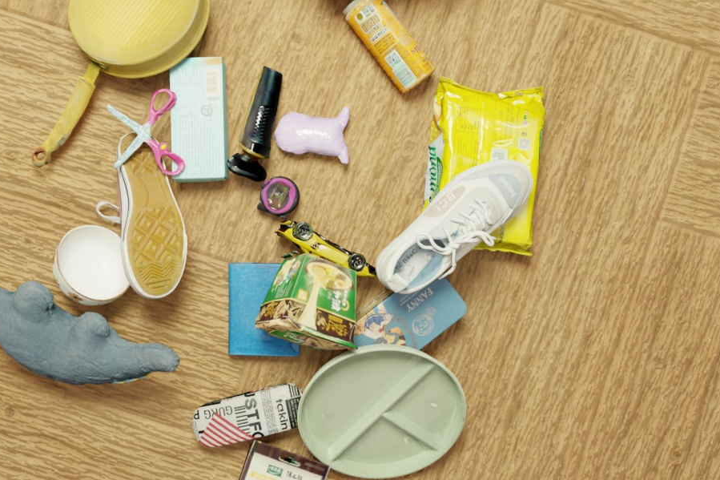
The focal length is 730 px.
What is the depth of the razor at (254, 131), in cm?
103.8
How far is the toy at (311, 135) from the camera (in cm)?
104.2
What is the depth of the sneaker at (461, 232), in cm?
94.7
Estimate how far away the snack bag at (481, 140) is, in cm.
102.6
